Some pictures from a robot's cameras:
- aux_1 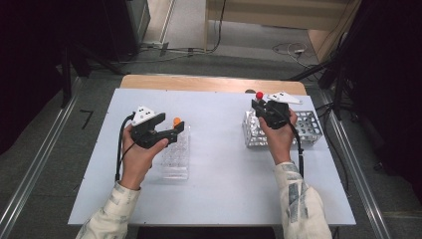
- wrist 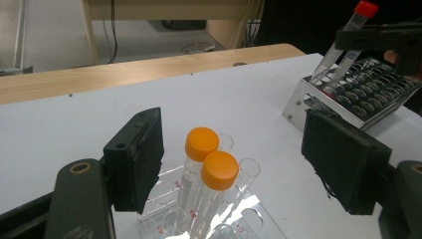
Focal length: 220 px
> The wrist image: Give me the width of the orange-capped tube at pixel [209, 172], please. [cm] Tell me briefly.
Around 2.0 cm across.
